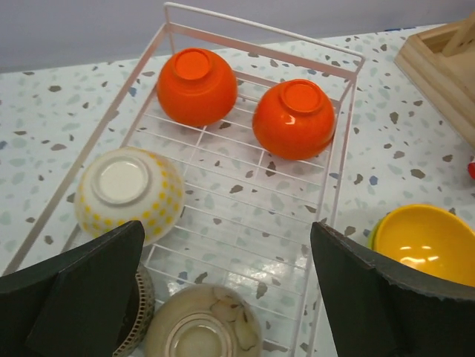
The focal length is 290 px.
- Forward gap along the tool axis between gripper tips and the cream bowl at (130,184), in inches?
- 4 in
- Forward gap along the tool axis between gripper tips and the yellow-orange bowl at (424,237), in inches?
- 4 in
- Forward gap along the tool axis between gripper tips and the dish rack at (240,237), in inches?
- 4 in
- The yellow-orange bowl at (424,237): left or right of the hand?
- Right
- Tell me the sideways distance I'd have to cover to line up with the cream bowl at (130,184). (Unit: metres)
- 0.10 m to the left
